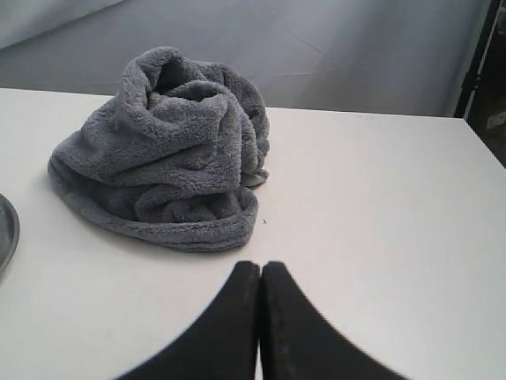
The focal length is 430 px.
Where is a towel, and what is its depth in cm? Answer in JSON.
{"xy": [160, 167], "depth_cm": 38.1}
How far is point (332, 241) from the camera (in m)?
0.415
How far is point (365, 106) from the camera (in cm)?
114.0
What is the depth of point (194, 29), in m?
1.048
